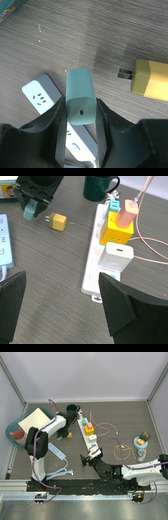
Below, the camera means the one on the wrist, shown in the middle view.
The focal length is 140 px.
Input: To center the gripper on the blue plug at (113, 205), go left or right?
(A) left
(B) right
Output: B
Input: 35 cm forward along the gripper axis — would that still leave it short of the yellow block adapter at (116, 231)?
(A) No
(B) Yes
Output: A
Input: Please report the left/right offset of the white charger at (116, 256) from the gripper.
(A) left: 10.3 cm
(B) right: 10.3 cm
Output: B
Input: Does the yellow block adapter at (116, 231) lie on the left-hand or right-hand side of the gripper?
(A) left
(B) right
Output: B
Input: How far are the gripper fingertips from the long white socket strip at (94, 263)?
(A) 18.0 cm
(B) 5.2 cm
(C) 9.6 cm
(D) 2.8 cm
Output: A
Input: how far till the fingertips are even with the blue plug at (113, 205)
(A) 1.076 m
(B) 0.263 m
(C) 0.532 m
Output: B
